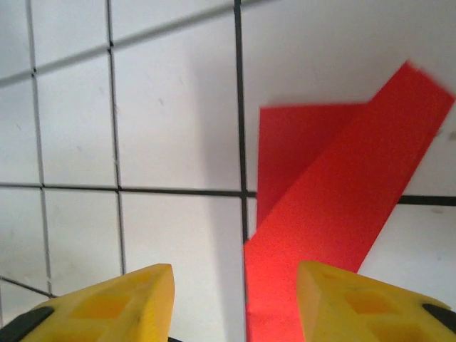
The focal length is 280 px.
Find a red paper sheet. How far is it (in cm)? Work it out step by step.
Position in the image: (331, 188)
Opposite edges: (259, 162), (379, 230)
Apparent span = sqrt((379 - 259)^2 + (230 - 162)^2) = 138 px
Physical span ≈ 6.3 cm
Depth = focal length * physical span / apparent span = 280 * 6.3 / 138 = 12.8 cm
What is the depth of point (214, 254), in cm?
16.5
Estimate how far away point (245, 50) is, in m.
0.147
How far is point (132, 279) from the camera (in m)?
0.078
